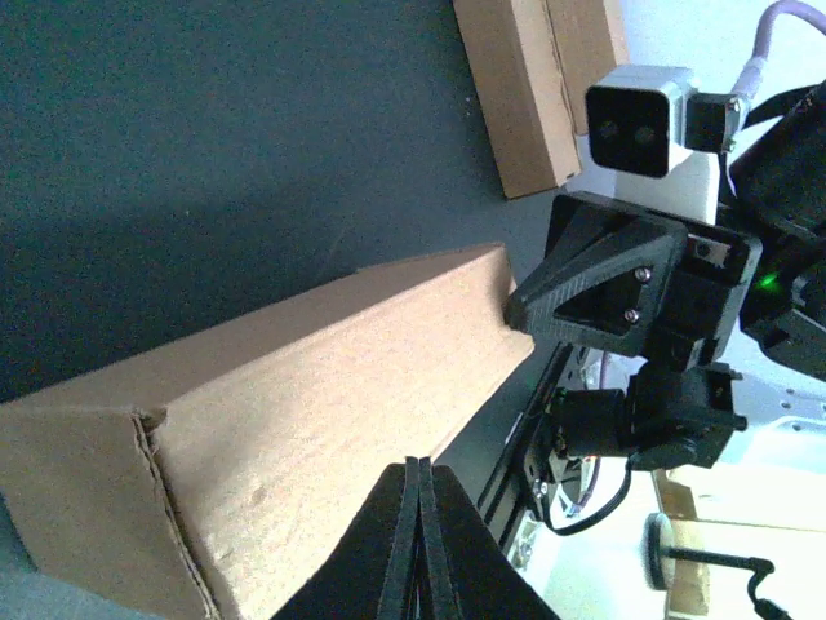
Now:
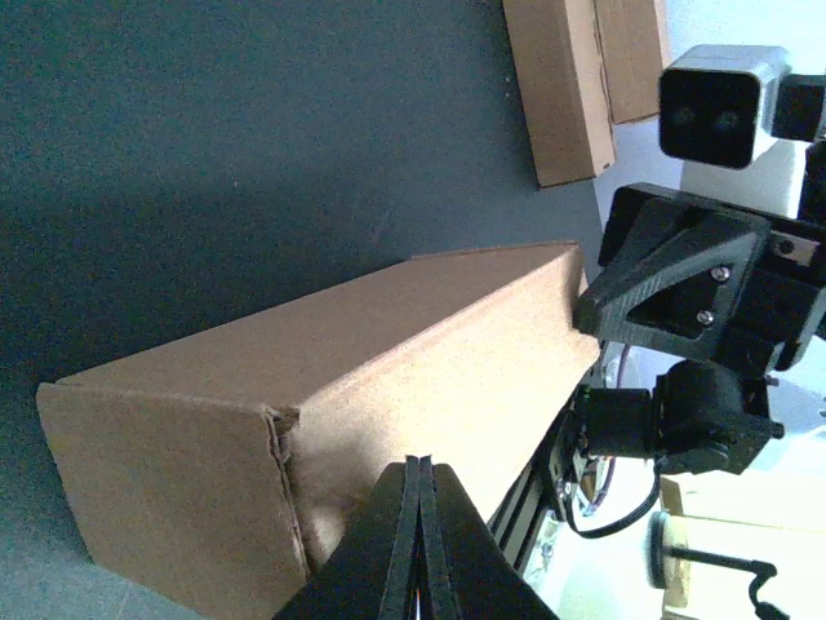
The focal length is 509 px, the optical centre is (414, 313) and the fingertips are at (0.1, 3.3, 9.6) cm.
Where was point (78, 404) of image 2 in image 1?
[6, 424]
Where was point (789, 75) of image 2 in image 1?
[696, 93]
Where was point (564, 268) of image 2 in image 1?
[489, 267]
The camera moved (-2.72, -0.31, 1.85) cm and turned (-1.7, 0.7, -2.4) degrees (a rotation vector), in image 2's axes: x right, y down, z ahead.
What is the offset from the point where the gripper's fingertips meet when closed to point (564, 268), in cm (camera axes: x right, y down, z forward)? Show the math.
In image 1: (489, 267)
Lens distortion: small
With the camera's turn undone = (489, 267) rotated by (1.7, -0.7, 2.4) degrees = (485, 255)
Shift in x = 485 − 564 = -79 px
Pixels from centre = 485 − 414 = 71 px
Depth = (focal length × move right − pixels from centre × move ahead) / shift = (509 × (-2.72) − 71 × 1.85) / (-79) = (-1384.48 − 131.35) / (-79) = -1515.83 / (-79) = 19.2 cm
Right of the camera = (x − centre x) × depth / focal length = (564 − 414) × 19.2 / 509 = 5.7 cm
Down from the camera = (y − centre y) × depth / focal length = (268 − 313) × 19.2 / 509 = -1.7 cm
Offset = (right, down, depth) − fingertips = (5.7, -1.7, 19.2) − (0.1, 3.3, 9.6) = (5.6, -5.0, 9.6) cm
If I closed now, would that point be between the fingertips? no
